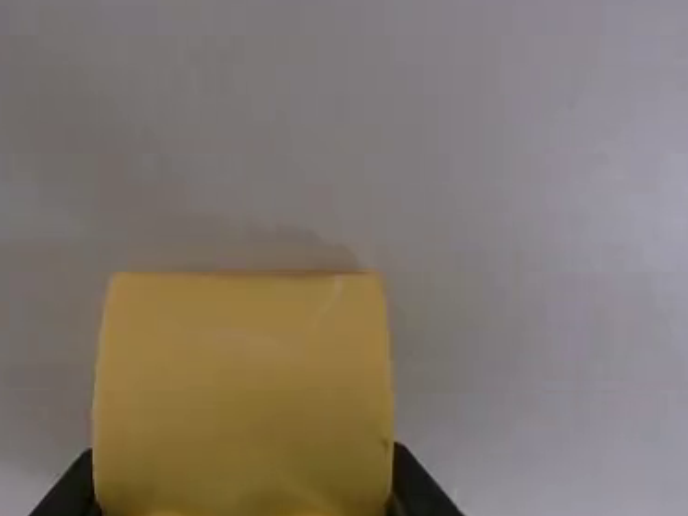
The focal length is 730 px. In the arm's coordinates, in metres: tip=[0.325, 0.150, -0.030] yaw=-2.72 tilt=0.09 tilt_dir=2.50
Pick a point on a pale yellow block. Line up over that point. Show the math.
Pale yellow block: pixel (243, 398)
Going straight down, the gripper lands at: (253, 487)
Offset right in the picture ≈ -0.002 m
Offset up in the picture ≈ 0.023 m
Picture right, in the arm's axes = (cos(yaw), sin(yaw)) = (cos(-2.72), sin(-2.72)) = (-0.912, -0.409)
Picture up, in the arm's axes = (-sin(yaw), cos(yaw)) = (0.409, -0.912)
Move = offset right × picture right + offset up × picture up = -0.002 × (-0.912, -0.409) + 0.023 × (0.409, -0.912) = (0.011, -0.020) m
Target = tip + move = (0.325, 0.150) + (0.011, -0.020) = (0.336, 0.130) m
Distance to move = √(0.011² + (-0.020)²) = 0.023 m
Lined up before the move (within 0.02 m)? 0.023 ≥ 0.02, so no
